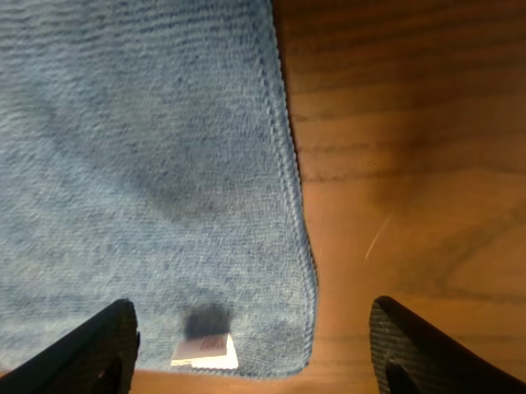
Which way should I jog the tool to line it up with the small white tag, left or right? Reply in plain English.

Going by the photo, left.

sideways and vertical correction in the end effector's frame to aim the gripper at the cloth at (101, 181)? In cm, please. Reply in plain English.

It's 4.5 centimeters left and 3.0 centimeters up in the gripper's frame.

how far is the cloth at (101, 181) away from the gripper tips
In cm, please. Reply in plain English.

6.1 centimeters in a straight line.

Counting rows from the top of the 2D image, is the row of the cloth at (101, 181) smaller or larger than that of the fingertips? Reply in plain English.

The row number is smaller for the cloth at (101, 181).

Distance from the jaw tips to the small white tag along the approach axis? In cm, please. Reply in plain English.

Around 3.4 centimeters forward.

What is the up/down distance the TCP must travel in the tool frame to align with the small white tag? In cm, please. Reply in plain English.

About 4.8 centimeters down.

